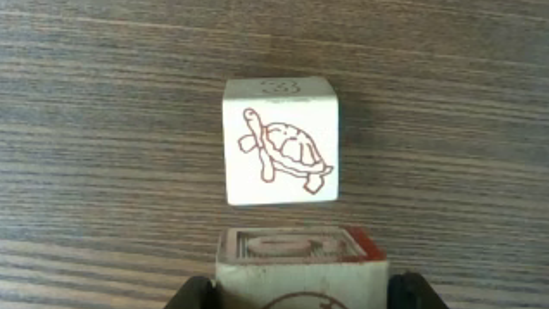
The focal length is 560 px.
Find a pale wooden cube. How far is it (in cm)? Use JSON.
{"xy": [278, 109], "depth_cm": 14.6}
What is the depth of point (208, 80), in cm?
17.2
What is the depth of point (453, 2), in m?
0.172
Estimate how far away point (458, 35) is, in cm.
17.5
